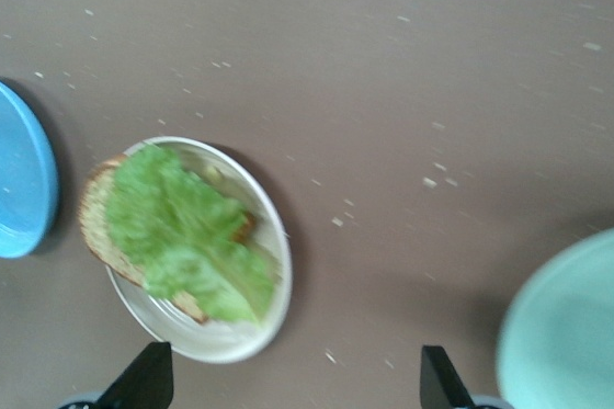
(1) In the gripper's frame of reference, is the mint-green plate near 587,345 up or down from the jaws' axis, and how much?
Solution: In the gripper's own frame, the vertical correction needed to align with the mint-green plate near 587,345 is 4.4 cm down.
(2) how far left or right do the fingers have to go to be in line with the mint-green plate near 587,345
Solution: 17.6 cm to the right, roughly.
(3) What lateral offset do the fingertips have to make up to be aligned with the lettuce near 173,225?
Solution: 10.9 cm to the left to line up with the lettuce near 173,225.
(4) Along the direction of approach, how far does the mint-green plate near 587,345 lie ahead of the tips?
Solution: Roughly 9.6 cm.
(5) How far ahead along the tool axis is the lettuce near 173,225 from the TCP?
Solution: 17.2 cm from the fingertips.
